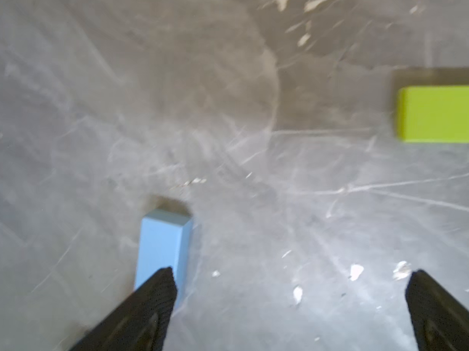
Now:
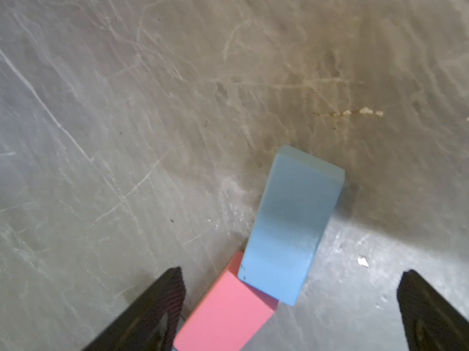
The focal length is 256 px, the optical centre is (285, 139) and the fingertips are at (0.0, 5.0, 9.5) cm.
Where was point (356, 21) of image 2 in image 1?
[180, 133]
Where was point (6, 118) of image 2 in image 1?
out of view
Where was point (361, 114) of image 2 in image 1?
[194, 183]
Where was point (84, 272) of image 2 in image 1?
[26, 337]
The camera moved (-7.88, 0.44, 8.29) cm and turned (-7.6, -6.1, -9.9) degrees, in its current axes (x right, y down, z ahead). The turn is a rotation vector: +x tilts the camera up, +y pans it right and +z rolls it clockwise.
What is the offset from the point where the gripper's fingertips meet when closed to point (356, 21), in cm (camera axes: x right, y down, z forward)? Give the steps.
Match in image 1: (180, 133)
Lens distortion: small
Without the rotation = (180, 133) rotated by (7.6, 6.1, 9.9) degrees = (215, 84)
Disparity in x = 215 - 356 = -141 px
Pixels from centre = 215 - 285 = -70 px
Depth = (focal length · move right - pixels from centre · move ahead) / disparity = (256 · (-7.88) - (-70) · 8.29) / (-141) = (-2017.28 - (-580.3)) / (-141) = -1436.98 / (-141) = 10.2 cm
Right of the camera ≈ 2.8 cm
Down from the camera ≈ -4.4 cm
Offset = (right, down, depth) - fingertips = (2.8, -4.4, 10.2) - (0.0, 5.0, 9.5) = (2.8, -9.4, 0.7) cm
Would closing now pinch that exact spot? no
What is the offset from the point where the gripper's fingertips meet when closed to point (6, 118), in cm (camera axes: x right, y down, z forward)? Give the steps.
Match in image 1: out of view, so can't triangulate
Depth by eye ≈ 15.5 cm
Right of the camera = (x - centre x) · depth / focal length = (6 - 285) · 15.5 / 256 = -16.9 cm
Down from the camera = (y - centre y) · depth / focal length = (118 - 139) · 15.5 / 256 = -1.3 cm
Offset = (right, down, depth) - fingertips = (-16.9, -1.3, 15.5) - (0.0, 5.0, 9.5) = (-16.9, -6.3, 6.0) cm
Would closing now pinch that exact spot? no
